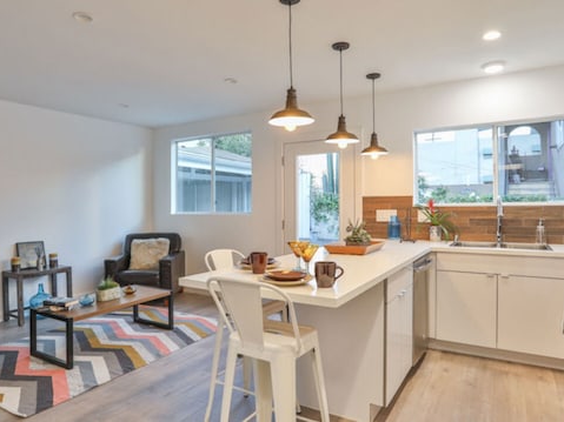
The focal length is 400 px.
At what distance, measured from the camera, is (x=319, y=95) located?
453cm

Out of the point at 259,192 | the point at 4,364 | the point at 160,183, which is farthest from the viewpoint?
the point at 160,183

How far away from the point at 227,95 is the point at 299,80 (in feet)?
2.96

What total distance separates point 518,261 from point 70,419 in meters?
3.37

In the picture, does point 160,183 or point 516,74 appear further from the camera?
point 160,183

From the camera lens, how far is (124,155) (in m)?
5.78

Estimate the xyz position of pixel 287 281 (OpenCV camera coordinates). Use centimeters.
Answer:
(3, 34, 192)

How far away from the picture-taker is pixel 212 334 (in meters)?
3.93

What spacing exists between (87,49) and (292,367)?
280 centimetres

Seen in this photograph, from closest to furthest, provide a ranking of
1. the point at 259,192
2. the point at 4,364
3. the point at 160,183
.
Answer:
1. the point at 4,364
2. the point at 259,192
3. the point at 160,183

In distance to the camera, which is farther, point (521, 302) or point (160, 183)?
point (160, 183)

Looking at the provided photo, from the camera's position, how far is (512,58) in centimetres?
344

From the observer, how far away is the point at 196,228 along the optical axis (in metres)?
5.78

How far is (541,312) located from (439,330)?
2.51 feet

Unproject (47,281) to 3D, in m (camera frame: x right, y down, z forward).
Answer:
(-2.89, 0.87, 4.82)

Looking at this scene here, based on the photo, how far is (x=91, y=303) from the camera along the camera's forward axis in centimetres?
339

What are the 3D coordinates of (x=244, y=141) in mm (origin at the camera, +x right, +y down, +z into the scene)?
(-522, -952, 5489)

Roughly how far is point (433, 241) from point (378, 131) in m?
1.33

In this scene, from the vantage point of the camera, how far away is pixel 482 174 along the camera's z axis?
13.5ft

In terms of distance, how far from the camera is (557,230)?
12.1 ft

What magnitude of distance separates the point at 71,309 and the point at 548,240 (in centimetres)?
418

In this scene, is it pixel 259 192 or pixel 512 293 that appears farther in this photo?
pixel 259 192

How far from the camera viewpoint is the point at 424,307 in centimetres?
335
